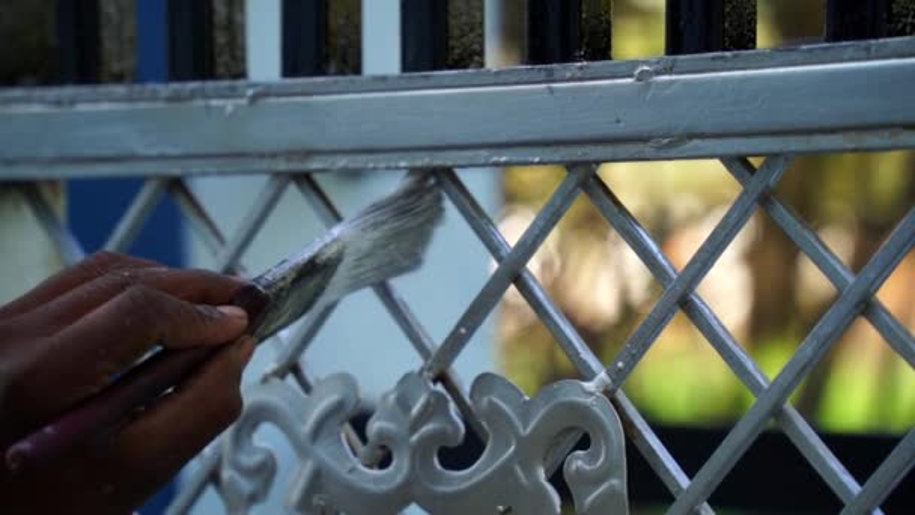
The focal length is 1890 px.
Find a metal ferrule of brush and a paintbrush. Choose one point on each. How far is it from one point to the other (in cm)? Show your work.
Metal ferrule of brush: pixel (289, 288), depth ≈ 68.7 cm
Paintbrush: pixel (265, 307), depth ≈ 66.7 cm
Offset in the image plane ≈ 0.9 cm
Depth offset = 68.7 − 66.7 = 2.0 cm
Total distance = √(offset in the image plane² + depth offset²) = √(0.9² + 2.0²) = 2.2 cm
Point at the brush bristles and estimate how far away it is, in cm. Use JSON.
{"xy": [387, 237], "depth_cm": 73.1}
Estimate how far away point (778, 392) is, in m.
0.65
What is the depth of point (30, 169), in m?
0.79
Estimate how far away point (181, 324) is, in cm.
61.4
